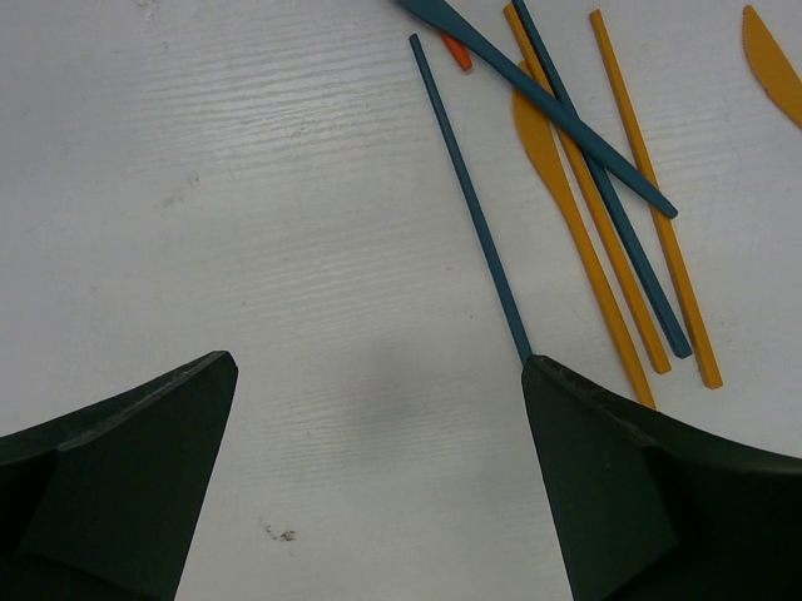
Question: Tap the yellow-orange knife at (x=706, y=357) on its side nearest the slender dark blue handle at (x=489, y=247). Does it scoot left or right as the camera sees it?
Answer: right

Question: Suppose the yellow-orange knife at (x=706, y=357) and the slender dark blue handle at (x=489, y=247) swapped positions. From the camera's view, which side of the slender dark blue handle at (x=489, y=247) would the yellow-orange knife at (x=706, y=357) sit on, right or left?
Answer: left

